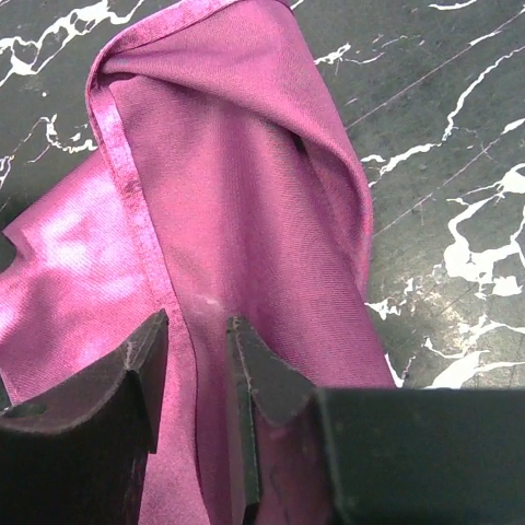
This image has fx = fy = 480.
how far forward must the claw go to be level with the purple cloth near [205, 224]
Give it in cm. 4.5 cm
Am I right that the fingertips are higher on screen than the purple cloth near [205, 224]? no
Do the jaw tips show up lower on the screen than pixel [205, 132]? yes
